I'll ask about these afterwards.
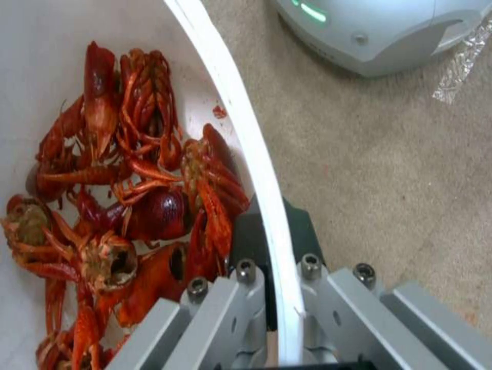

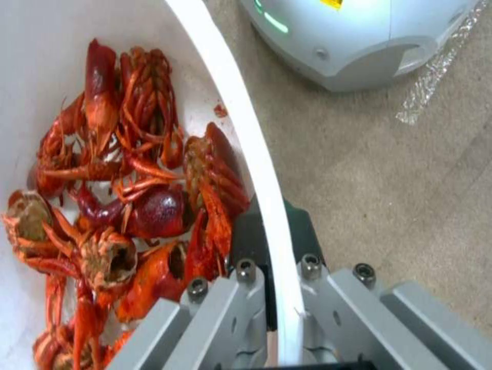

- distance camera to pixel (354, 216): 66.3 centimetres
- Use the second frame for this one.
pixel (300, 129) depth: 68.8 centimetres
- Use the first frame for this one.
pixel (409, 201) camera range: 65.4 centimetres
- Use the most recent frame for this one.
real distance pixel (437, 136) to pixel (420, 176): 8.0 centimetres
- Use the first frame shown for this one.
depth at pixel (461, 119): 61.1 centimetres
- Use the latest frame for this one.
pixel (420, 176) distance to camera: 62.0 centimetres
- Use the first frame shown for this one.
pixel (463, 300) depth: 64.3 centimetres
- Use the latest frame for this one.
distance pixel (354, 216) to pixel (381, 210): 6.5 centimetres
